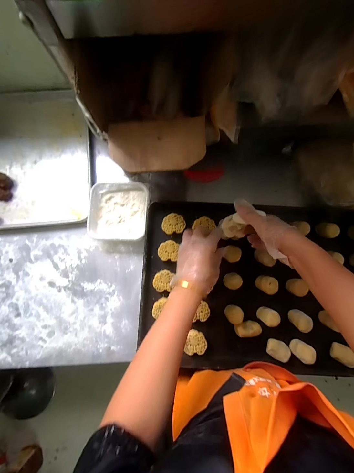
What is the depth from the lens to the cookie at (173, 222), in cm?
55.6
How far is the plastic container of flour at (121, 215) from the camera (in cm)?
60.7
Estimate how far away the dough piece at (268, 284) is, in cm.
54.2
